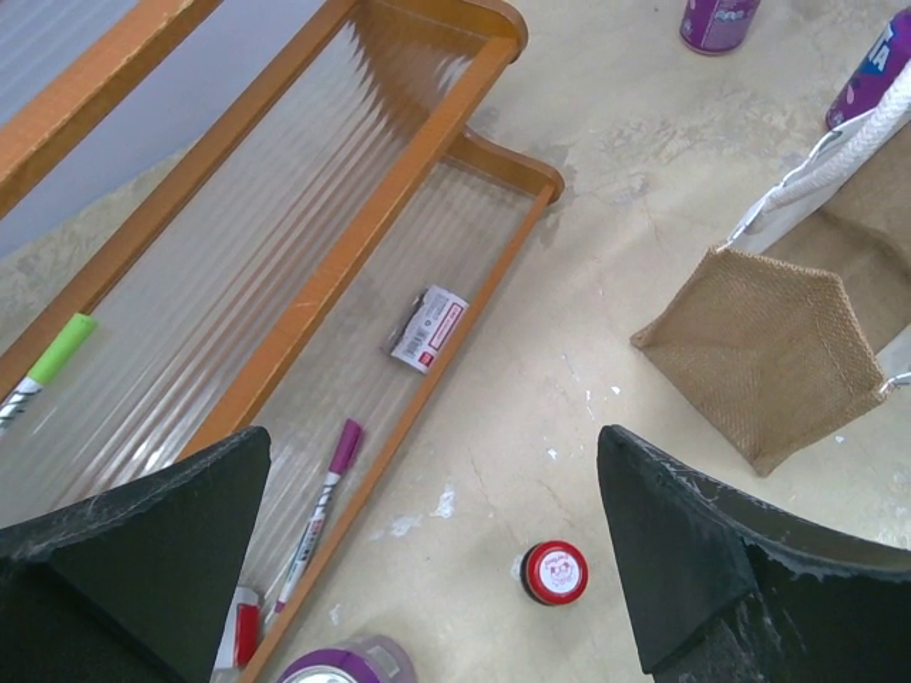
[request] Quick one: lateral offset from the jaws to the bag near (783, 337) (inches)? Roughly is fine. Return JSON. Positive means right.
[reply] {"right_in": 8}
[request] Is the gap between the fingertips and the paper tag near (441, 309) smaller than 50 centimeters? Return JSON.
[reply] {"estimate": true}
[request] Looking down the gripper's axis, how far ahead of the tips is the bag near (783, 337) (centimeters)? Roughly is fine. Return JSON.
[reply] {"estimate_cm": 15}
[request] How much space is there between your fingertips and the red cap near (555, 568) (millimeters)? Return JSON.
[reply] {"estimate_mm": 208}
